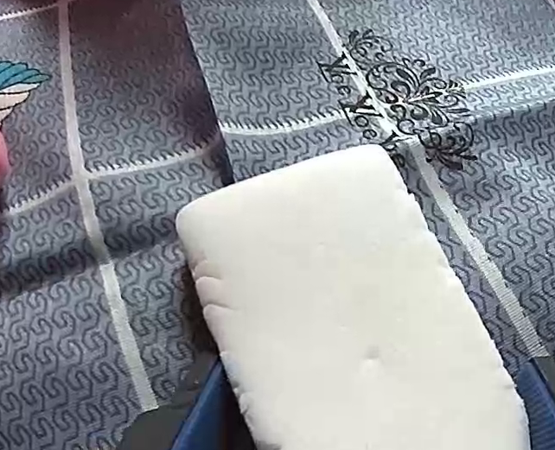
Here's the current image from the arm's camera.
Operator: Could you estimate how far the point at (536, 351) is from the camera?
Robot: About 119 mm
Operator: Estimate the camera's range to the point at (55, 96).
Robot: About 171 mm
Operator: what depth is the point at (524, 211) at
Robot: About 140 mm
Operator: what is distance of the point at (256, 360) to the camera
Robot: About 108 mm
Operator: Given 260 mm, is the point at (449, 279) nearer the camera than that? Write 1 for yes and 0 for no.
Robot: 1
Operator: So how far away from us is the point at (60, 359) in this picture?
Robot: About 127 mm
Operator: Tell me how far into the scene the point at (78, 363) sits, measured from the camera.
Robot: About 126 mm
